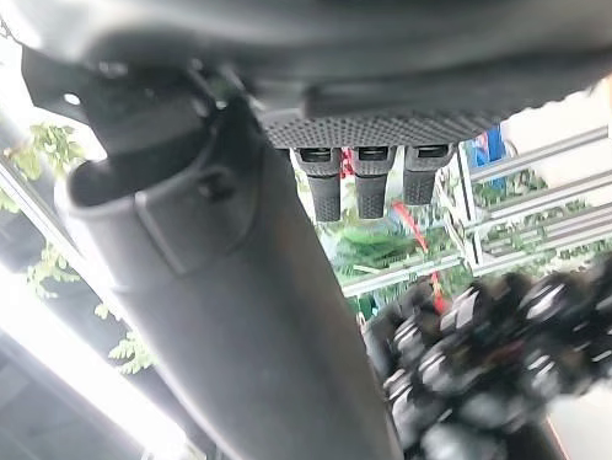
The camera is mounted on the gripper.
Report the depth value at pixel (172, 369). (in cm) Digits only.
7.9
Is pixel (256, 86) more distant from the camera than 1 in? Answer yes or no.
Yes.
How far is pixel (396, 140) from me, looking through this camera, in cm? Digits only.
8.9
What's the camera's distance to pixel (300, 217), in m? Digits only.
0.076
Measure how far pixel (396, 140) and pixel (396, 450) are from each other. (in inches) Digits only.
3.6
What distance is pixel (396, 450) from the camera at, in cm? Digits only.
10.9
